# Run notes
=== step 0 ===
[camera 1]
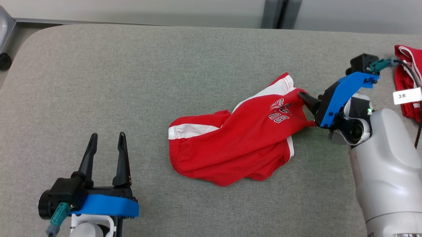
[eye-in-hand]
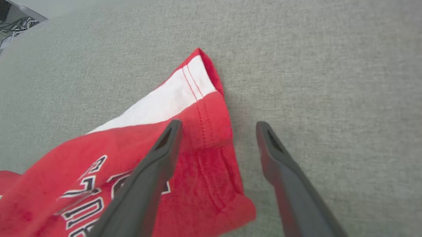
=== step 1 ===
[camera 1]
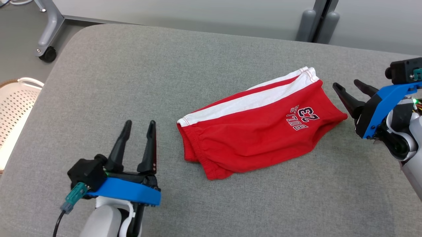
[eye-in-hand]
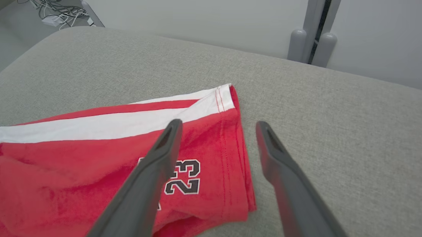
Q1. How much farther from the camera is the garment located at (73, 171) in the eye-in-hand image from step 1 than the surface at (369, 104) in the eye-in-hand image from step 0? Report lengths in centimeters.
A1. 6.9 cm.

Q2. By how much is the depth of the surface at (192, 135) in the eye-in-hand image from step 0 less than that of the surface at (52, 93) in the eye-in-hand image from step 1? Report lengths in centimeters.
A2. 18.8 cm.

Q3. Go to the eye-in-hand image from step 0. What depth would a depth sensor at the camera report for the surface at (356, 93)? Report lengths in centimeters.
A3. ~11.8 cm.

